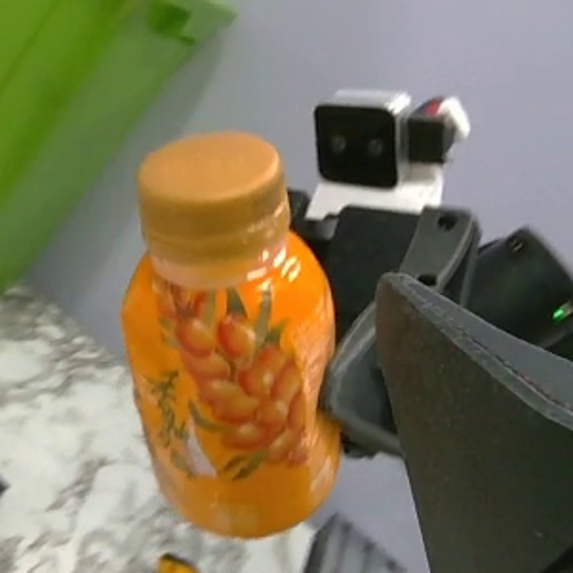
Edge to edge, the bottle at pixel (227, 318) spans 6.0 centimetres.
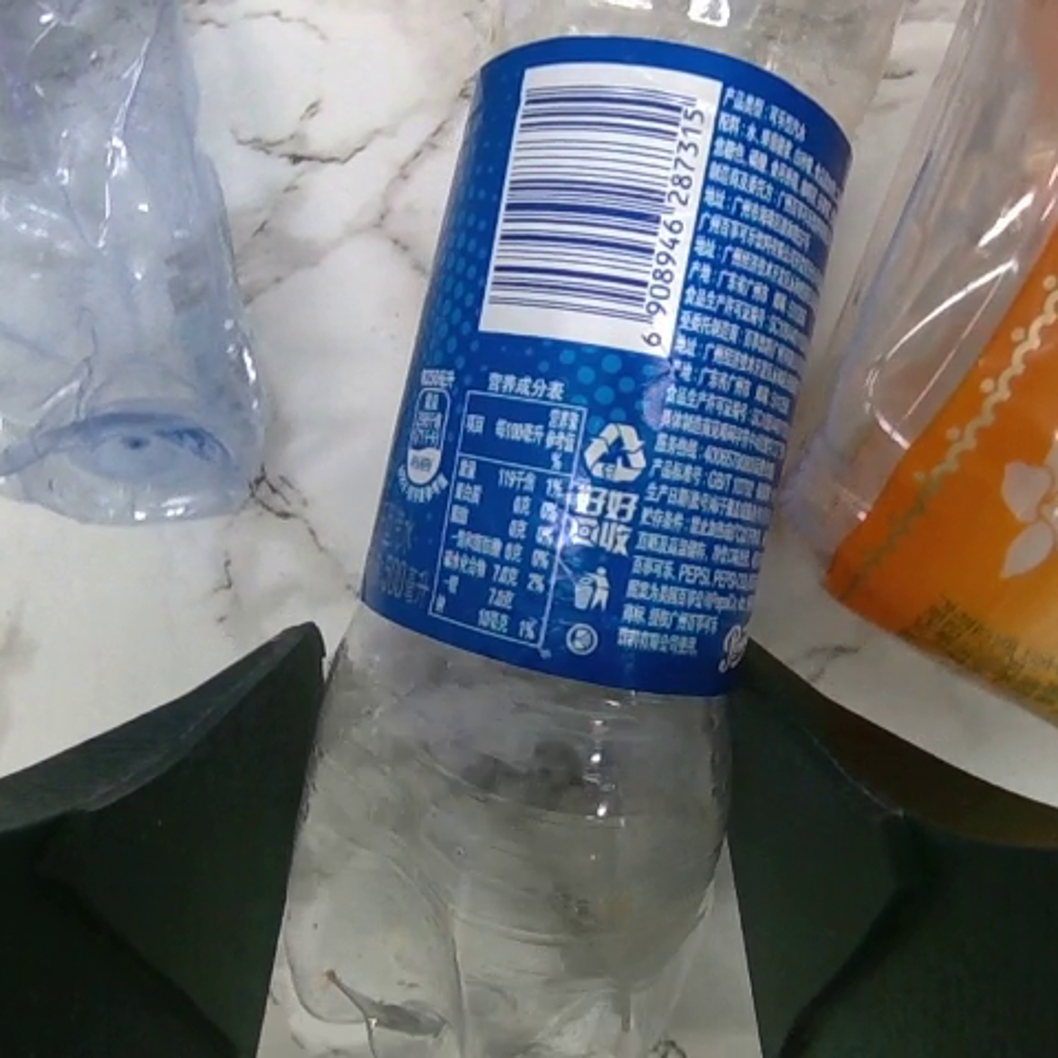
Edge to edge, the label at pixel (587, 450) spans 5.2 centimetres.
